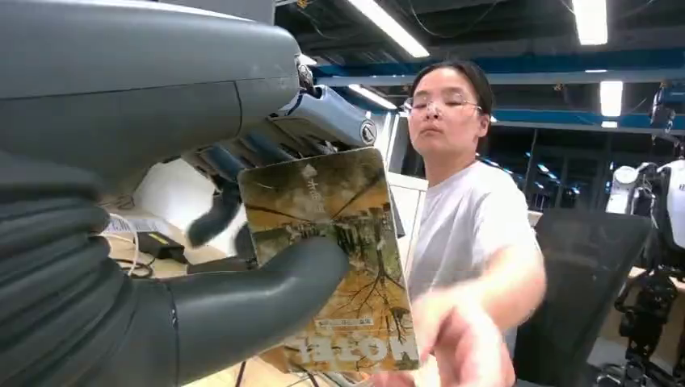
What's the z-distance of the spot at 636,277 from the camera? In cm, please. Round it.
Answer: Approximately 148 cm
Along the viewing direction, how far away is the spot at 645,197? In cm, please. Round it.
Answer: Approximately 152 cm
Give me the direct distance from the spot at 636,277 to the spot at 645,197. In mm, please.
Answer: Approximately 355 mm
